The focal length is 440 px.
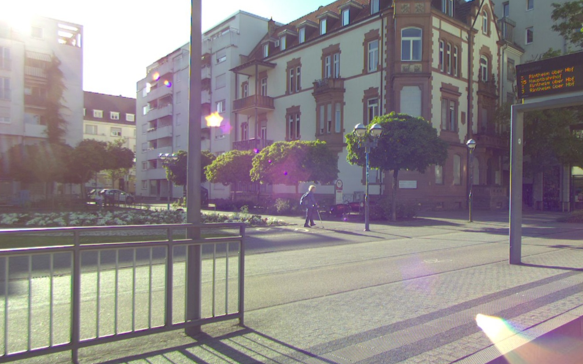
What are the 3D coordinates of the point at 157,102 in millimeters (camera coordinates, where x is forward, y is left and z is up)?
(62859, 18644, 10792)

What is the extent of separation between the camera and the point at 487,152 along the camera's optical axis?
3374cm

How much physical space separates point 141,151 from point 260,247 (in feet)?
204

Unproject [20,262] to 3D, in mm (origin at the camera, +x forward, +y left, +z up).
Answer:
(8937, 5339, -1548)

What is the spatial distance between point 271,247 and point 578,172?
40893mm

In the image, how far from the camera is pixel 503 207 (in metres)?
31.8

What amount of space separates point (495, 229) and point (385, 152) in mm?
6498

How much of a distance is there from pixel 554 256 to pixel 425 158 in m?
14.2

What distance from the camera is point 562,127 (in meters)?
29.5

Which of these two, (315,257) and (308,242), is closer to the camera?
(315,257)

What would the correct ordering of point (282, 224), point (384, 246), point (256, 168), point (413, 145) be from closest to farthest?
1. point (384, 246)
2. point (282, 224)
3. point (413, 145)
4. point (256, 168)

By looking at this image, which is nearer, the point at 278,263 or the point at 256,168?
the point at 278,263

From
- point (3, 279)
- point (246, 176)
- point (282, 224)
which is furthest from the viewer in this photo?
point (246, 176)

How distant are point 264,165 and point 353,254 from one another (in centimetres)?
1841

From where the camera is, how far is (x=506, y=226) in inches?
679

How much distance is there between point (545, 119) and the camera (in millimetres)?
30406

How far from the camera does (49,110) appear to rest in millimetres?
46373

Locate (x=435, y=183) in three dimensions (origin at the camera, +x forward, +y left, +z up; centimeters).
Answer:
(2994, -1005, -11)

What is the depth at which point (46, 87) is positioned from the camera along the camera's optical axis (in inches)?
1894

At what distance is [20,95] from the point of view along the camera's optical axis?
4467 cm

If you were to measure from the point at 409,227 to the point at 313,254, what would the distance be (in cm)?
855

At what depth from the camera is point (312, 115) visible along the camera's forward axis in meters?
36.6

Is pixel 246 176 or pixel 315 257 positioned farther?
pixel 246 176
